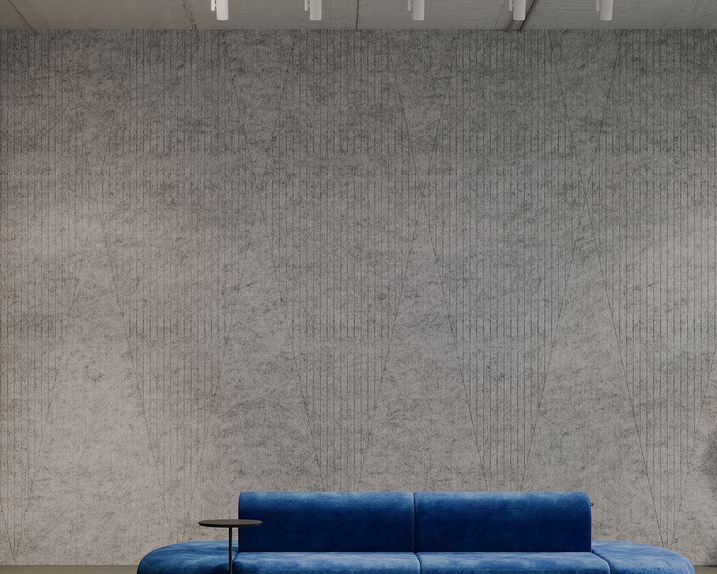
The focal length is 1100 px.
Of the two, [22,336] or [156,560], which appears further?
[22,336]

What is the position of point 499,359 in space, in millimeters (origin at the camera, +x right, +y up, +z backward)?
(964, -498, -7544)

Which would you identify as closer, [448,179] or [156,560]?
[156,560]

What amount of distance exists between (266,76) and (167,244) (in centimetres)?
136

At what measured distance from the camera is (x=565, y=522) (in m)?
5.42

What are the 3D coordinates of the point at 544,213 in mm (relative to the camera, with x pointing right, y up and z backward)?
(1292, 515, -7651)

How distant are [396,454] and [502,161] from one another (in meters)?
2.16

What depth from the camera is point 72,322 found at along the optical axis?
747cm

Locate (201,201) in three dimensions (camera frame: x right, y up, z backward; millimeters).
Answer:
(-1089, 593, -7563)

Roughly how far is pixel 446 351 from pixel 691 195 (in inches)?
79.8

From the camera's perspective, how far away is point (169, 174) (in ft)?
24.8

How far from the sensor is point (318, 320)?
752 centimetres

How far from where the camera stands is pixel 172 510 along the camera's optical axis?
7389mm

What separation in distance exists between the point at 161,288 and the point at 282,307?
84 centimetres

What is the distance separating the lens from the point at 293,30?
7.69m

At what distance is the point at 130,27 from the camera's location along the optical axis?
7.58m

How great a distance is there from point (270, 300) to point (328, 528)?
2436 millimetres

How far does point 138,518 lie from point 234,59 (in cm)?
323

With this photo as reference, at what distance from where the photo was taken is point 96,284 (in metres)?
7.49

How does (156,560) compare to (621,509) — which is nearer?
(156,560)

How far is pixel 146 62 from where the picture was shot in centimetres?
762
